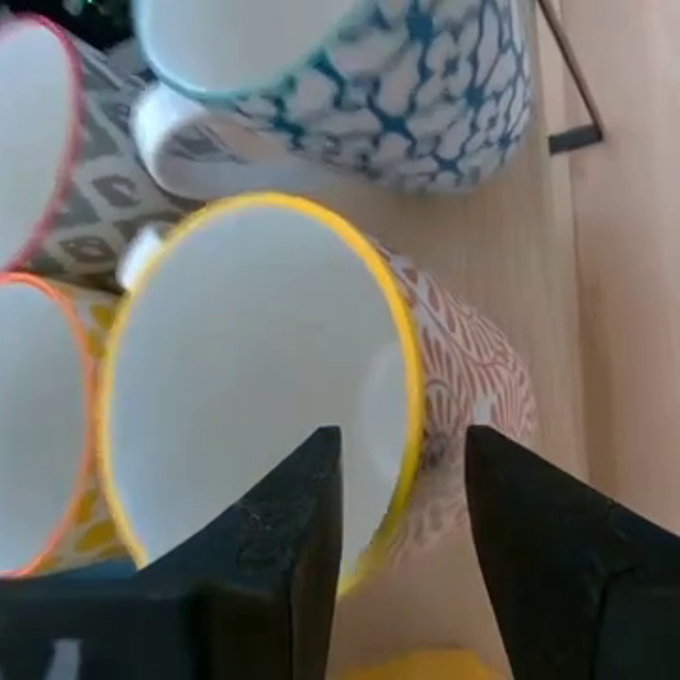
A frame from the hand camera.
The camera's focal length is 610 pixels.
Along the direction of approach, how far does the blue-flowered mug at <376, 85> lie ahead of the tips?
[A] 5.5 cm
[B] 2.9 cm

A

